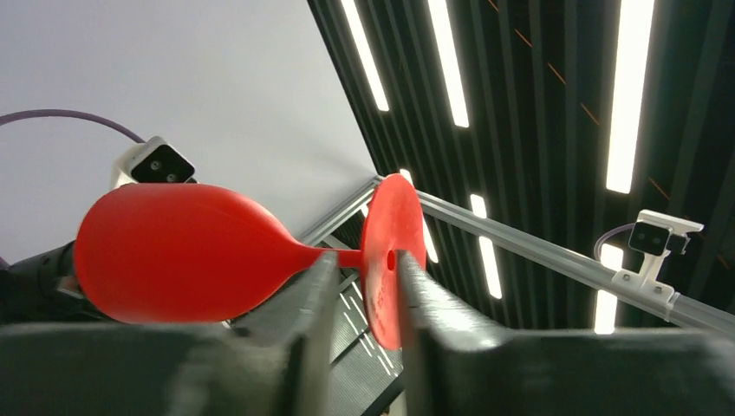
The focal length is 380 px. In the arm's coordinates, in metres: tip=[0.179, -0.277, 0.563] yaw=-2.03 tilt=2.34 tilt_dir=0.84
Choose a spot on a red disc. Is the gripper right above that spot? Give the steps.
Red disc: at (393, 221)
Spot straight below the gripper: (368, 256)
Offset right in the image: about 0.000 m
Offset up in the image: about -0.008 m (as if seen from straight overhead; perspective puts the point's pixel above the landing spot)
Image right, in the arm's axes = (cos(yaw), sin(yaw)) = (cos(-2.03), sin(-2.03)) = (-0.443, -0.896)
Image up, in the arm's axes = (-sin(yaw), cos(yaw)) = (0.896, -0.443)
Move = offset right * image right + offset up * image up = 0.000 * (-0.443, -0.896) + (-0.008) * (0.896, -0.443) = (-0.007, 0.004) m
Goal = tip + move = (0.179, -0.277) + (-0.007, 0.004) = (0.172, -0.273) m
Distance to move = sqrt((-0.007)^2 + 0.004^2) = 0.008 m
Lined up (within 0.02 m)? 0.008 < 0.02, so yes
